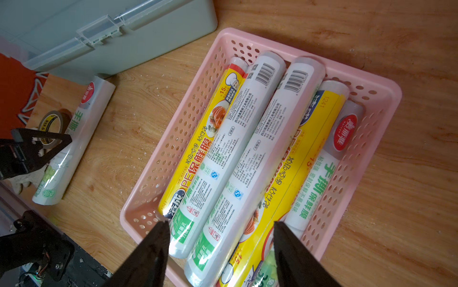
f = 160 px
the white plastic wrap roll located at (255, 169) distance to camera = 20.1 cm.
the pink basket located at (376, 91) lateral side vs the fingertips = Right.
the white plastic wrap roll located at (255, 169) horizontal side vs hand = Right.
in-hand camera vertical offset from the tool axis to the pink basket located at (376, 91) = Up 5.0 cm.
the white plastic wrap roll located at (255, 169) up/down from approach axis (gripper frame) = Down 3.3 cm.
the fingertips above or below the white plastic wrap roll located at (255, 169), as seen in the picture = Below.
